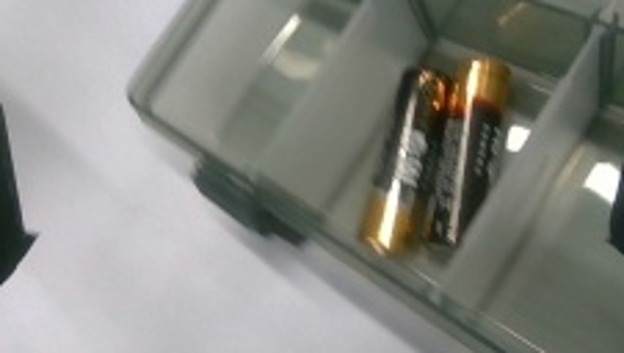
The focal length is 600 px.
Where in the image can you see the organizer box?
(570,9)

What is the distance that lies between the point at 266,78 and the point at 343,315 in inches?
3.10

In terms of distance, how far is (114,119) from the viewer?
216mm

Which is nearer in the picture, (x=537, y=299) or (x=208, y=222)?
(x=537, y=299)

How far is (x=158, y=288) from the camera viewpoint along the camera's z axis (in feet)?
0.614

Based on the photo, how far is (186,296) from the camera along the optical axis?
0.183 meters

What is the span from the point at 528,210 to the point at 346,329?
5.5 centimetres

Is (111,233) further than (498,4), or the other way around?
(111,233)

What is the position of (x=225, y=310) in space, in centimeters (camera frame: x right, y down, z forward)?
(-2.6, 3.9, 17.6)

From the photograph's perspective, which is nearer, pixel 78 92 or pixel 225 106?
pixel 225 106

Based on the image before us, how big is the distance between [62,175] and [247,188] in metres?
0.111

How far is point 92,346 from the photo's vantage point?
19.1cm

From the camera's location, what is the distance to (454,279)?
118 mm

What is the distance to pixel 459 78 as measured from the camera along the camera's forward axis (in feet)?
0.505

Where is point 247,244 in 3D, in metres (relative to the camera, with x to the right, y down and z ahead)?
(-0.020, 0.020, 0.179)

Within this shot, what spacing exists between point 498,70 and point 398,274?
0.206 feet

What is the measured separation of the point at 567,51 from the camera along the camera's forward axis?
13.5 cm

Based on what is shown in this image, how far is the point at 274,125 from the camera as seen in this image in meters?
0.188
